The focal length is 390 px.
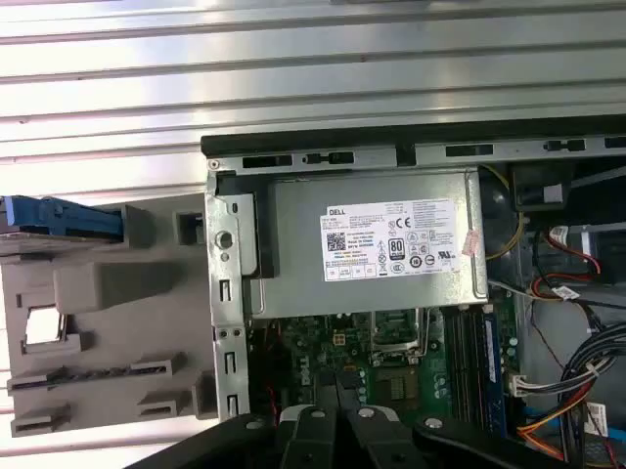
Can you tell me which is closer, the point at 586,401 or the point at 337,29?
the point at 586,401

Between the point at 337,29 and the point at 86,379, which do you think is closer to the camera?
the point at 86,379

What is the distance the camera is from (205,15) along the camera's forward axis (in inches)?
15.12

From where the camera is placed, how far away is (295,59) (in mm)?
385

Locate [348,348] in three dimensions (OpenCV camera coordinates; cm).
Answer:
(3.4, 9.9, 35.6)

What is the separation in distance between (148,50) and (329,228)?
11.75 inches

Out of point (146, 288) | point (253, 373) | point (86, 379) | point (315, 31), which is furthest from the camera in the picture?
point (315, 31)

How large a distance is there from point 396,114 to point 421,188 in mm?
192

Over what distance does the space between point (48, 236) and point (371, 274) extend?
0.21 meters

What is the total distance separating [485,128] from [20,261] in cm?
37.7

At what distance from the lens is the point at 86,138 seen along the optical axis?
14.86 inches

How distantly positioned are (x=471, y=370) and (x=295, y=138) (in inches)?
10.78

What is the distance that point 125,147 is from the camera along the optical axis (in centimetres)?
37.8

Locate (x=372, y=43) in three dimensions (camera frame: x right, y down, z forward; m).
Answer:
(0.061, -0.198, 0.387)

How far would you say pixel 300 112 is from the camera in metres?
0.38

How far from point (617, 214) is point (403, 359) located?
0.20 meters

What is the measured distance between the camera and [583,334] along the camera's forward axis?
38.1cm

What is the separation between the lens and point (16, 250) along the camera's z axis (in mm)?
303

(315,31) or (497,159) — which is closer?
(497,159)

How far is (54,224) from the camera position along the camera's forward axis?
0.24 metres

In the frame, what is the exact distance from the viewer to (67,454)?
1.196 ft

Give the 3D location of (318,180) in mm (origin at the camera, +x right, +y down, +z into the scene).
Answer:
(4, -34, 219)

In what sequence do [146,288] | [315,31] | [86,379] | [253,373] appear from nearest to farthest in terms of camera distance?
[253,373], [146,288], [86,379], [315,31]
